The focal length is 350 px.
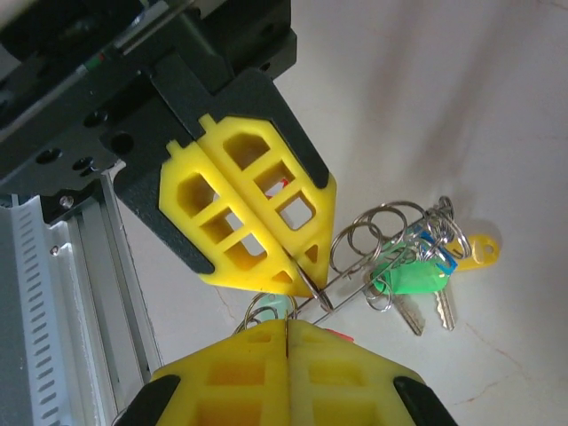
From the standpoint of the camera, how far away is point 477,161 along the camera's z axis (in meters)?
0.25

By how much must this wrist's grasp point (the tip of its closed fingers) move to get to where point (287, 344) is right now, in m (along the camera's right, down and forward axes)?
(0.000, -0.005, -0.018)

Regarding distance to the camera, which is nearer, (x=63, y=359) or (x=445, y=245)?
(x=445, y=245)

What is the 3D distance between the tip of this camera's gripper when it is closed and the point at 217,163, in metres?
0.05

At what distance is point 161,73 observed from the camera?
8.9 centimetres

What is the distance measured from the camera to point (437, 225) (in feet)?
0.78

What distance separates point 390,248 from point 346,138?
10.4 cm

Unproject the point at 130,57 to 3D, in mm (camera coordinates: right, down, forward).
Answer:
(-39, -40, 89)

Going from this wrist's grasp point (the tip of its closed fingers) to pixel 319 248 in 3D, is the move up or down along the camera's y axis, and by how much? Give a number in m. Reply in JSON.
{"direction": "up", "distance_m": 0.022}

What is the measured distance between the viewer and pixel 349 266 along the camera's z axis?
25.9cm

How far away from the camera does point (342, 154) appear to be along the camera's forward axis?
0.955ft

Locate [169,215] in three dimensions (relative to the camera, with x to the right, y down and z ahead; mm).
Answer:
(-32, 1, 98)

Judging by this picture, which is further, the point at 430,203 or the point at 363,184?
the point at 363,184

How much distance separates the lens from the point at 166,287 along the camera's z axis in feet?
0.99

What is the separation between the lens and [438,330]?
0.23 meters

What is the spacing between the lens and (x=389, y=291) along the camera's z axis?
0.783ft

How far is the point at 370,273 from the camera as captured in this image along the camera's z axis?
248 mm

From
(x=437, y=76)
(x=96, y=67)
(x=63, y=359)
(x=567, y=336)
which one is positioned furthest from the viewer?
(x=63, y=359)

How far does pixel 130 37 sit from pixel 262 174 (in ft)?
0.16

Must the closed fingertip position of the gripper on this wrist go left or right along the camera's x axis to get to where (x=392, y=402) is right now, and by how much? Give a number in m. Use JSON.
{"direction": "right", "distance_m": 0.017}

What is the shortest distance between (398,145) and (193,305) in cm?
21.1

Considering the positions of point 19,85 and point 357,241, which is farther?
point 357,241

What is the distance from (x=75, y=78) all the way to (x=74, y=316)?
0.30 m

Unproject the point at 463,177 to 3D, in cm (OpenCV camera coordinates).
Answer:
(13.3, -2.6, 25.4)

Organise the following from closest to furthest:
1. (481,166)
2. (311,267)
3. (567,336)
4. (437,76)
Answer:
(311,267) → (567,336) → (481,166) → (437,76)

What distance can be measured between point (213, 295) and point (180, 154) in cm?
21.1

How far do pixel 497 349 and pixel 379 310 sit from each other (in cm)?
7.4
